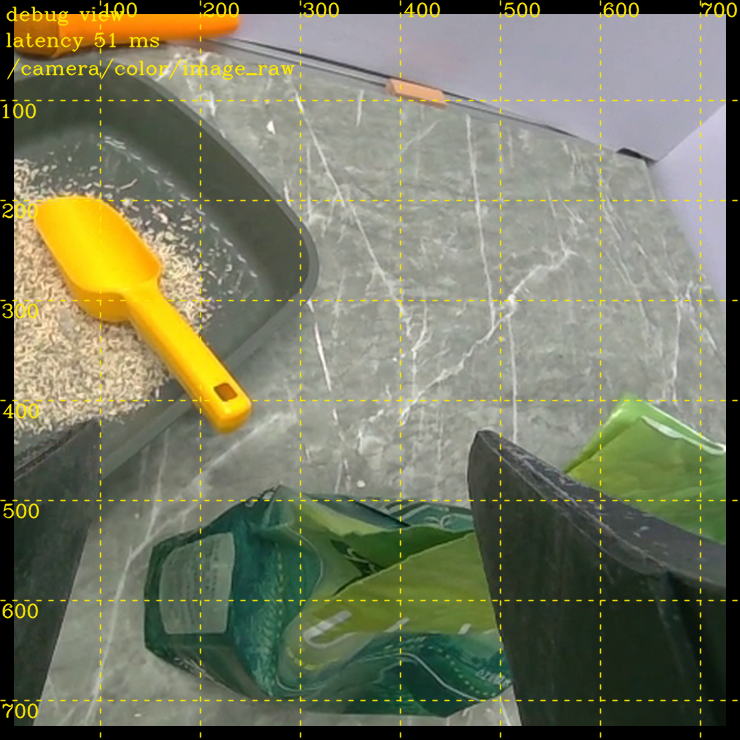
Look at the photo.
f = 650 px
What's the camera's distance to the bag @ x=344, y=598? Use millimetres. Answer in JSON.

{"answer_mm": 215}

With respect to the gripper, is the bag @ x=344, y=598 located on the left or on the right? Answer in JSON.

{"answer": "right"}

